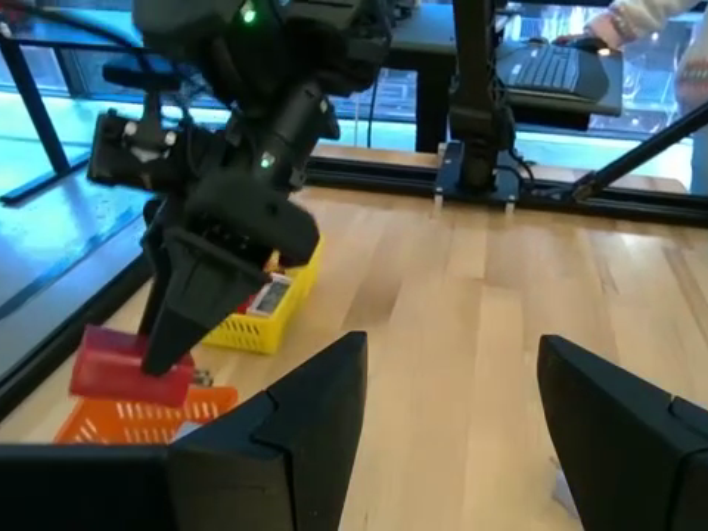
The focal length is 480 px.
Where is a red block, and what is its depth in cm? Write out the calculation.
Location: (109, 378)
Edge pixels: (127, 400), (140, 336)
Span in pixels = √((140 − 127)² + (400 − 336)²) = 65 px
Real span ≈ 3.6 cm
Distance from the camera = focal length × real span ÷ span in pixels = 480 × 3.6 ÷ 65 = 26.6 cm
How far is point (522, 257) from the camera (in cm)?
61.6
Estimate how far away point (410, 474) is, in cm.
36.6
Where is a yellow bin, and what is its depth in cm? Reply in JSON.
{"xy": [247, 332], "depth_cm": 44.1}
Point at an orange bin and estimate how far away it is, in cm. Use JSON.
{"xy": [105, 421], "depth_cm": 35.4}
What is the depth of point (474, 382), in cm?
44.3
